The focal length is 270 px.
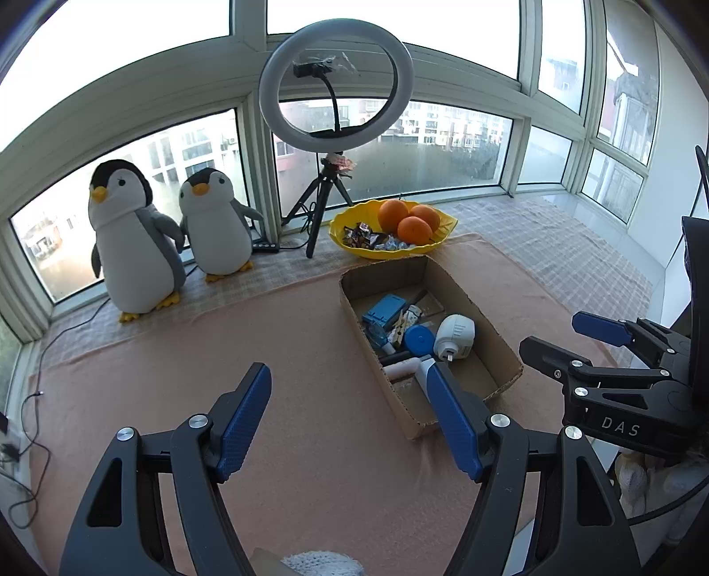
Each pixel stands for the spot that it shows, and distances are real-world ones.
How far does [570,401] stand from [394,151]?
699mm

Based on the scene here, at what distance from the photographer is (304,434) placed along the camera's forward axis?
0.969ft

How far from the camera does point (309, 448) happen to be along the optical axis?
284 millimetres

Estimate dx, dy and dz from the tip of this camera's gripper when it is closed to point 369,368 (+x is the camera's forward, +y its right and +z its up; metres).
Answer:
(0.237, 0.028, -0.067)

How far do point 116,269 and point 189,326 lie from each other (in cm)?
18.6

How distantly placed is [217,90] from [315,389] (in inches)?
19.97

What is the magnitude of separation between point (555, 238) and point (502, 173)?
355 mm

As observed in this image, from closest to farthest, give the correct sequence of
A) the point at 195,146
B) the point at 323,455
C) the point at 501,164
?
the point at 323,455 → the point at 195,146 → the point at 501,164

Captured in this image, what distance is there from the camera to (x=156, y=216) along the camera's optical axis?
1.278 ft

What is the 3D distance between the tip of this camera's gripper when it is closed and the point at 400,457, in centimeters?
22.0

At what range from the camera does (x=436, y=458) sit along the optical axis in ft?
0.888

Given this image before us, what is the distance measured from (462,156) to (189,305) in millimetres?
862

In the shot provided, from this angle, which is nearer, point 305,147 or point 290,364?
point 290,364

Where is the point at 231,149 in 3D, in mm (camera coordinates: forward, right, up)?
(467, -242, 298)

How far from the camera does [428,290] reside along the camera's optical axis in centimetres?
47.1

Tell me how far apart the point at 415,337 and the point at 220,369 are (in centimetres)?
28.8

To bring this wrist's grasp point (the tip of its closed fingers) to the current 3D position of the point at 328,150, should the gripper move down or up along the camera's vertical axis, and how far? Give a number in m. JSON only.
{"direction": "up", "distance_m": 0.289}

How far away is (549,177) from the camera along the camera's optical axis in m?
1.056

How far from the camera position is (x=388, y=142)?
0.617 meters

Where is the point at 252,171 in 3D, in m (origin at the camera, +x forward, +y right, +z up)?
(0.481, -0.192, 0.246)

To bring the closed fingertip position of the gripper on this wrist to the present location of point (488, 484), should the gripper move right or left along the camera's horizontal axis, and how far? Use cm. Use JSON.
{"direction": "right", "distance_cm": 3.6}

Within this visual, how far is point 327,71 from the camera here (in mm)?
362

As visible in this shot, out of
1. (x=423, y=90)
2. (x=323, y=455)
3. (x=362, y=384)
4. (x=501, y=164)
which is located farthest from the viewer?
(x=501, y=164)

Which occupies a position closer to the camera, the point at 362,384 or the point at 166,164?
the point at 362,384

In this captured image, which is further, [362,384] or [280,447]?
[362,384]

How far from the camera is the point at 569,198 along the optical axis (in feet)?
3.389

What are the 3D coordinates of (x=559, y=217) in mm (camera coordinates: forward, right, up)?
(803, 824, 302)
